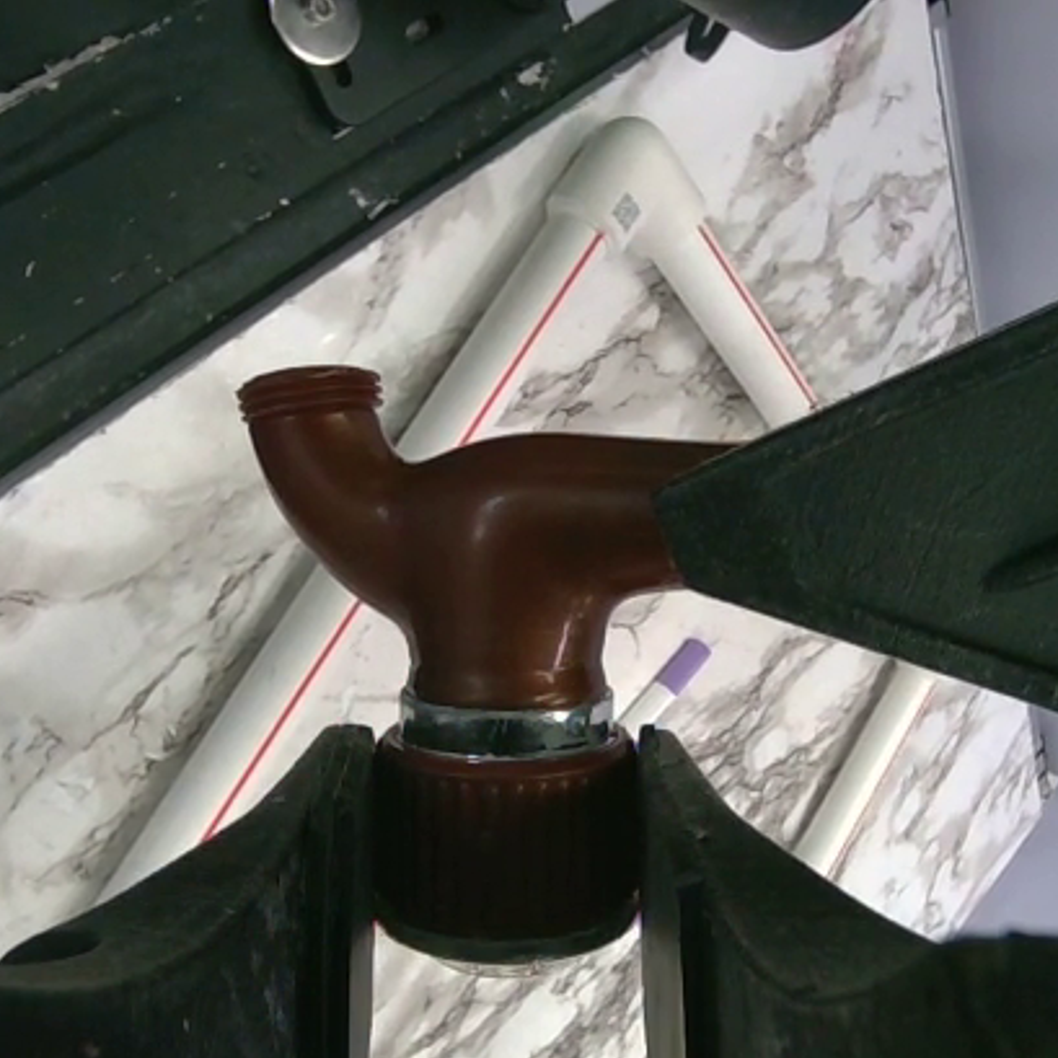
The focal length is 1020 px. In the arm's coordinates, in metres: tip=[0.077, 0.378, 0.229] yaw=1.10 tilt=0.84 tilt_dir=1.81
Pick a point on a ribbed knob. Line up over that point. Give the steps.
Ribbed knob: at (505, 831)
Where the gripper would land: (70, 499)
Error right in the picture ≈ -0.017 m (measured in the arm's xy plane; from this camera angle, the point appears right of the landing spot)
Error up in the picture ≈ 0.003 m
Picture right, in the arm's axes = (cos(yaw), sin(yaw)) = (cos(1.10), sin(1.10)) = (0.454, 0.891)
Picture up, in the arm's axes = (-sin(yaw), cos(yaw)) = (-0.891, 0.454)
Move = error right * picture right + error up * picture up = -0.017 * (0.454, 0.891) + 0.003 * (-0.891, 0.454) = (-0.010, -0.014) m
Goal = tip + move = (0.077, 0.378) + (-0.010, -0.014) = (0.067, 0.364) m
Distance to move = sqrt((-0.010)^2 + (-0.014)^2) = 0.017 m
Lined up already (within 0.02 m)? 0.017 < 0.02, so yes
